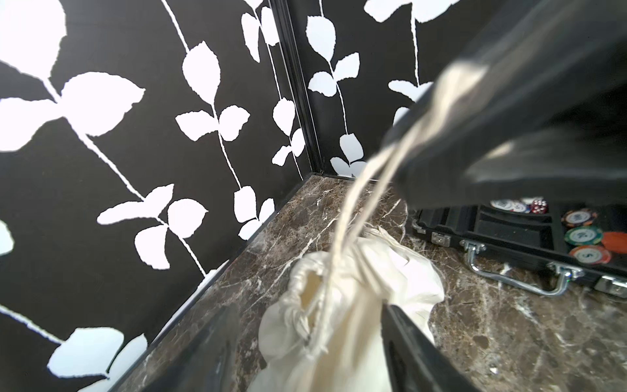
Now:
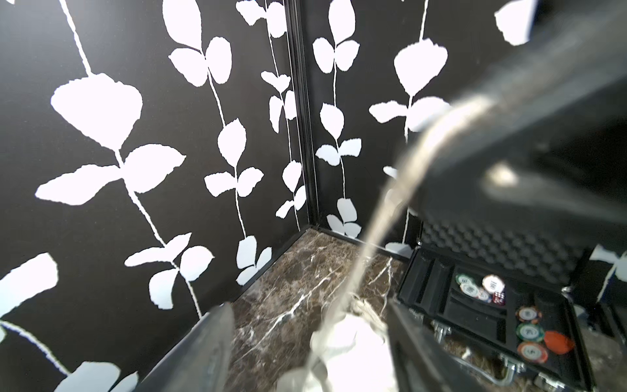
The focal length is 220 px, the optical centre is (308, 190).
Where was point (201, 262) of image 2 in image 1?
[193, 217]
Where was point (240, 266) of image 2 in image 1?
[240, 219]
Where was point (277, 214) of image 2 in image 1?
[274, 161]
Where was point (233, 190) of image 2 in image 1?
[215, 133]
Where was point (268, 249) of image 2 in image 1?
[270, 200]
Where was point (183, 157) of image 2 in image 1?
[142, 90]
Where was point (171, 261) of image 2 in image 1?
[156, 216]
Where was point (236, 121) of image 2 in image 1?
[202, 44]
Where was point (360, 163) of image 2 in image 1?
[360, 85]
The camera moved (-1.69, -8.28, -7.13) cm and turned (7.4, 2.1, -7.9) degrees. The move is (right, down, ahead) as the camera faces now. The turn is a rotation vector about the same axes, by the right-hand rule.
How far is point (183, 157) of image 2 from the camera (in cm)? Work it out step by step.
In image 1: (142, 90)
Lens distortion: small, but non-square pixels can throw off triangulation
Depth by eye ≈ 45.0 cm
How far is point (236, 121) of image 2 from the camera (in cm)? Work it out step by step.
In image 1: (202, 44)
Lens distortion: small, but non-square pixels can throw off triangulation
Depth by eye ≈ 53.4 cm
